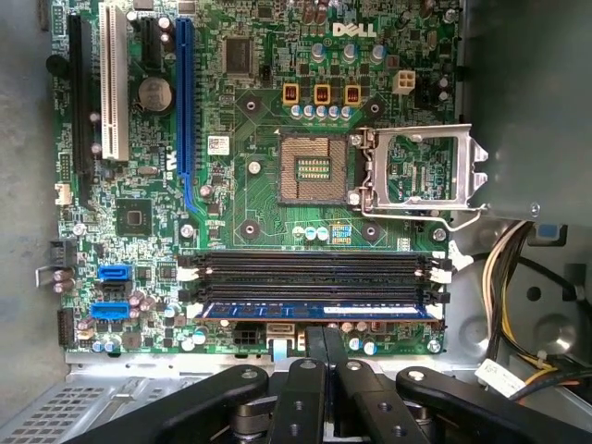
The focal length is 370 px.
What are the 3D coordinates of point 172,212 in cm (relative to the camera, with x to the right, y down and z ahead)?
(-7.7, -0.8, 22.6)

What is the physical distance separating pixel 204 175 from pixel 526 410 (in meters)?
0.193

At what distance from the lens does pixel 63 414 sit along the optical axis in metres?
0.199

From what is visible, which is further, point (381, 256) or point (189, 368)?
point (189, 368)

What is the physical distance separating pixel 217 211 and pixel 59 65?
0.125m

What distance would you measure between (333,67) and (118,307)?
198 mm

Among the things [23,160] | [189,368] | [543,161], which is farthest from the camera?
[189,368]

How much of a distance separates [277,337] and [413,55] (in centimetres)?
18.9

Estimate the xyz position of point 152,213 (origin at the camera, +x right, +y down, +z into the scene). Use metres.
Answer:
(-0.089, -0.008, 0.226)

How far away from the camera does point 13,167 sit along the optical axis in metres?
0.194

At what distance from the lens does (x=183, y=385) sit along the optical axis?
234 millimetres

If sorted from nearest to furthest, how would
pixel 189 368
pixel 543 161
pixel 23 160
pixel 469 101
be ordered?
1. pixel 543 161
2. pixel 23 160
3. pixel 469 101
4. pixel 189 368

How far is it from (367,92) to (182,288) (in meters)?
0.162

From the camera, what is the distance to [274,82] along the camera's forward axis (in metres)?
0.220

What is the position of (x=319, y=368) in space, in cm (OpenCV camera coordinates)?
(0.7, 4.4, 11.3)

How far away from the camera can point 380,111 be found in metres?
0.222

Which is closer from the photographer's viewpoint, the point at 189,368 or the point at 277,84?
the point at 277,84

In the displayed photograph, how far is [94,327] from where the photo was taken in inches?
9.09

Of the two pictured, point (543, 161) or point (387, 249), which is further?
point (387, 249)

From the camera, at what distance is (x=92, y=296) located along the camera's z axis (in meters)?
0.230

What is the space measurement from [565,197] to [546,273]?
0.120 m

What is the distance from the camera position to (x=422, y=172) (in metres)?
0.226

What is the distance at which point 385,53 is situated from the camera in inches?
8.41
